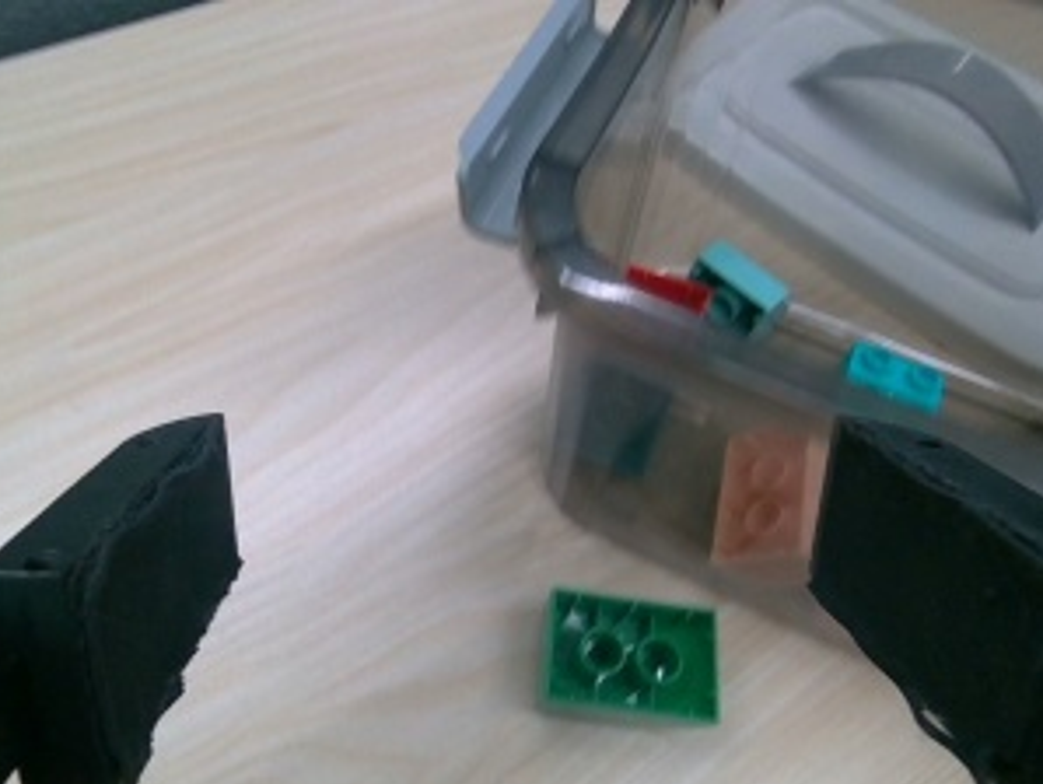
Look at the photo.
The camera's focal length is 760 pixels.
which is nearer, the blue toy brick located at [908, 376] or the green brick located at [628, 649]
Answer in a sentence.
That's the green brick.
is the green brick located at [628, 649] over 0.021 meters wide
yes
Along whichever side is longest, how long is the green brick located at [628, 649] in m? Tell me briefly.
0.049 meters, roughly.
What's the length of the vector from the green brick located at [628, 649] to the blue toy brick located at [908, 376] in m? Tell me briefly.
About 0.141 meters, straight-line.
